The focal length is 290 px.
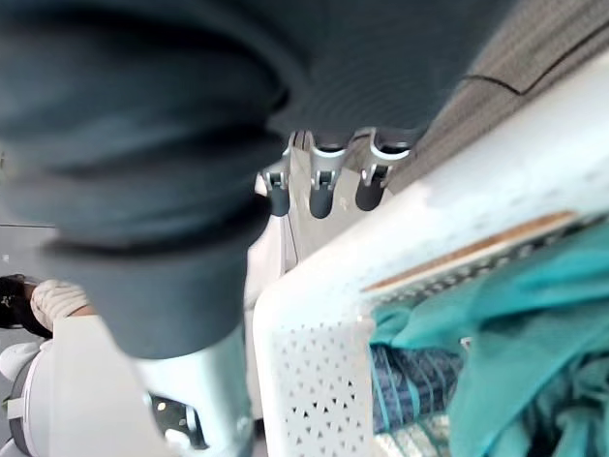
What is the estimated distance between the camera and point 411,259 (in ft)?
0.453

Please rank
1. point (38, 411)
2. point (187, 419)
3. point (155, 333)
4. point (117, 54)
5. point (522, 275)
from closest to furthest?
point (117, 54), point (155, 333), point (187, 419), point (522, 275), point (38, 411)

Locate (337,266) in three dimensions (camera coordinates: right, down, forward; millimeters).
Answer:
(18, 21, 157)

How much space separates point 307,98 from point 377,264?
10.6 centimetres

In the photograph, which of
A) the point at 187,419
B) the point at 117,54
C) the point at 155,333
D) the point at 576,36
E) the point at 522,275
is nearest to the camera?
the point at 117,54

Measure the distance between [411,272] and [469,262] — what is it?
0.027 meters

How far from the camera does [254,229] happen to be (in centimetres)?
5.9

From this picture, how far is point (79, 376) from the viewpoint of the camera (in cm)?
32.4

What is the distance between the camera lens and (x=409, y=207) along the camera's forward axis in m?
0.119

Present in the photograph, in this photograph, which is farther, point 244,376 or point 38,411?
point 38,411

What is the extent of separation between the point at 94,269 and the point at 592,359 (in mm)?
172

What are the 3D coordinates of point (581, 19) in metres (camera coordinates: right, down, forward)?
(0.434, -0.328, 0.467)

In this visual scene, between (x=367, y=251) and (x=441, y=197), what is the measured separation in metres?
0.039

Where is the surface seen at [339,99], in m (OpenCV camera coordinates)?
(0.006, -0.024, 0.055)

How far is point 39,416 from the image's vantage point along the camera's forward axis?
0.302m

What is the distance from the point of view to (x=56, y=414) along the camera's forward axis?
0.300 m

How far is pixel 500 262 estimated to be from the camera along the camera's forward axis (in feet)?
0.406

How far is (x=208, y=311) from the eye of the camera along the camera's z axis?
0.061m

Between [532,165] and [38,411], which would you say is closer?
[532,165]

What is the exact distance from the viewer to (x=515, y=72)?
0.550 m

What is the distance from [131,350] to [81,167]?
4.8cm

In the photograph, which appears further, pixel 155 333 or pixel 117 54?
pixel 155 333

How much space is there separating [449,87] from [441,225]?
0.066 meters
